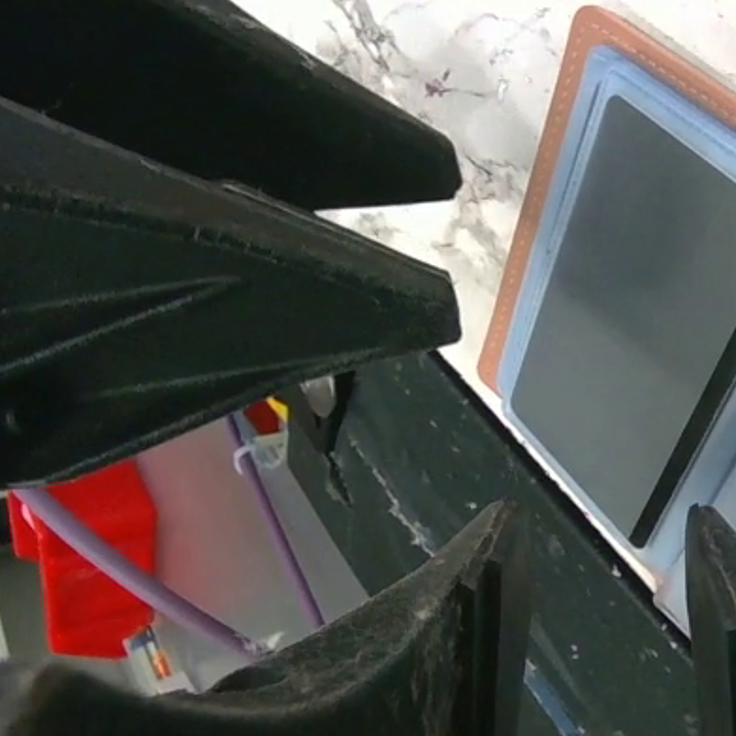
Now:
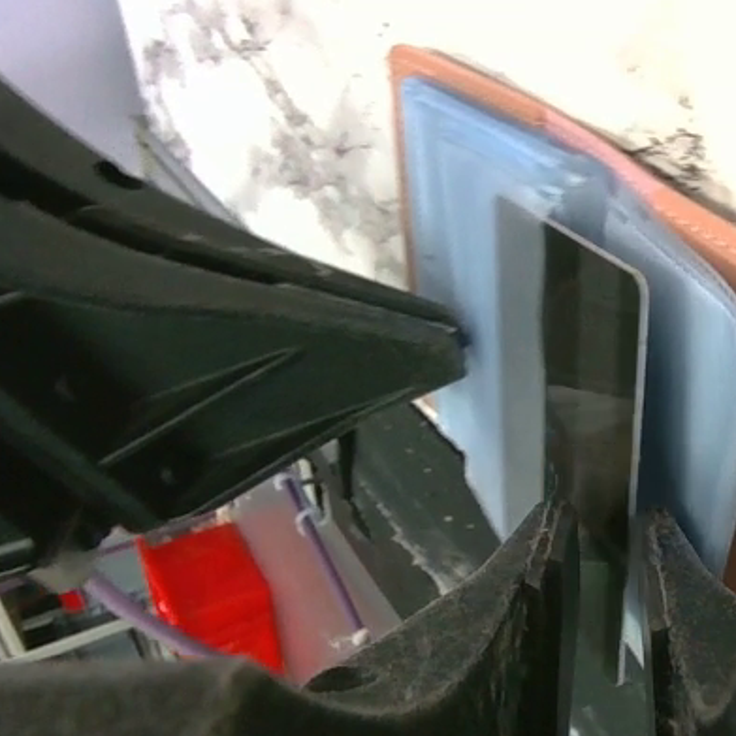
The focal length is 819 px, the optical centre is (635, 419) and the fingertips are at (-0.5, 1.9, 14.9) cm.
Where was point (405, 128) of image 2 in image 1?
[580, 95]
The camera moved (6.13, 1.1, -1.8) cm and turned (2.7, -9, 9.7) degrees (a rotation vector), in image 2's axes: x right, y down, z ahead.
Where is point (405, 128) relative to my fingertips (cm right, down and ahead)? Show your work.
In image 1: (580, 95)
Lens distortion: small
With the camera's turn undone = (580, 95) rotated by (-2.7, 9, -9.7) degrees = (659, 142)
Disparity in x = 659 − 405 = 254 px
Pixels from centre = 659 − 635 = 24 px
Depth = (focal length × move right − pixels from centre × move ahead) / disparity = (819 × 6.13 − 24 × (-1.8)) / 254 = (5020.47 − (-43.2)) / 254 = 5063.67 / 254 = 19.9 cm
Right of the camera = (x − centre x) × depth / focal length = (405 − 635) × 19.9 / 819 = -5.6 cm
Down from the camera = (y − centre y) × depth / focal length = (128 − 419) × 19.9 / 819 = -7.1 cm
Offset = (right, down, depth) − fingertips = (-5.6, -7.1, 19.9) − (-0.5, 1.9, 14.9) = (-5.1, -9.0, 5.0) cm
Between the fingers? no
